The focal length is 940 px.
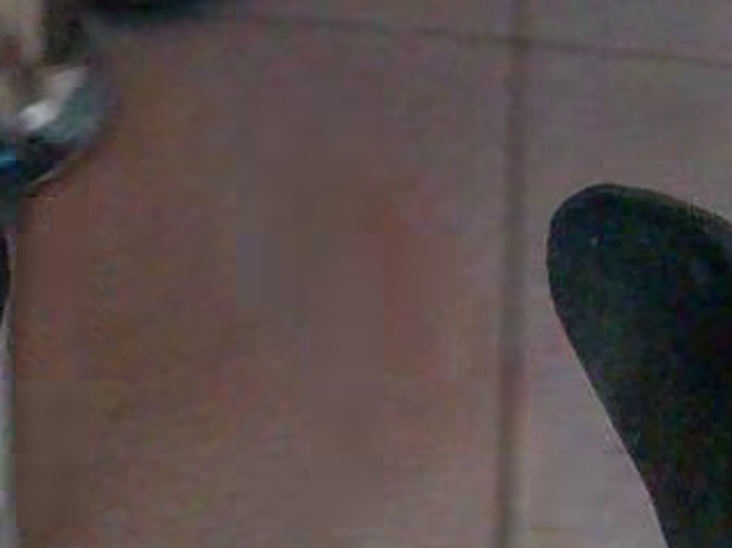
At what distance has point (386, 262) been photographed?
0.619 feet

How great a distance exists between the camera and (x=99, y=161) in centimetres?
20.4

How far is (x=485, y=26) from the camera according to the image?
0.838 feet

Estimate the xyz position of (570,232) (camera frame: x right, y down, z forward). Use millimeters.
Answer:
(22, -5, 106)

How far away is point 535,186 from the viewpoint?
0.208m

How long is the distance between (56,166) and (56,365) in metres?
0.056

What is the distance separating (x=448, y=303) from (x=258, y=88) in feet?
0.266

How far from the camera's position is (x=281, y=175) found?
0.205 m

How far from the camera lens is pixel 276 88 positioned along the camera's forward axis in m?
0.228

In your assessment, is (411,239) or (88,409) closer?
(88,409)

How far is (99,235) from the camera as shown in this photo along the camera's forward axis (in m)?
0.187

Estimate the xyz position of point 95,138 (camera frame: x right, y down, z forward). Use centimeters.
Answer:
(-6.3, -3.2, 21.0)

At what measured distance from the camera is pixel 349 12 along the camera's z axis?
0.256 meters

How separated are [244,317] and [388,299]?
2.8 centimetres

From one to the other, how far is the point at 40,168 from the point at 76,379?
5.7cm

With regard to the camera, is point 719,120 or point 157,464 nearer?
point 157,464

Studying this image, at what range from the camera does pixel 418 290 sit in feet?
0.603

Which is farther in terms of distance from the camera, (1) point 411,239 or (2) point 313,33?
(2) point 313,33

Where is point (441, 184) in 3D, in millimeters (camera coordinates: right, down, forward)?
(16, -20, 207)

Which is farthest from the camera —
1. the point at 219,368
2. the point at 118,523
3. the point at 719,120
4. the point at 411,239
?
the point at 719,120

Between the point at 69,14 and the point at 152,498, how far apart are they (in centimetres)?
12.8

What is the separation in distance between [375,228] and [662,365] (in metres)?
0.111

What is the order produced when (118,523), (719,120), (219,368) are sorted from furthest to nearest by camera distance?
1. (719,120)
2. (219,368)
3. (118,523)
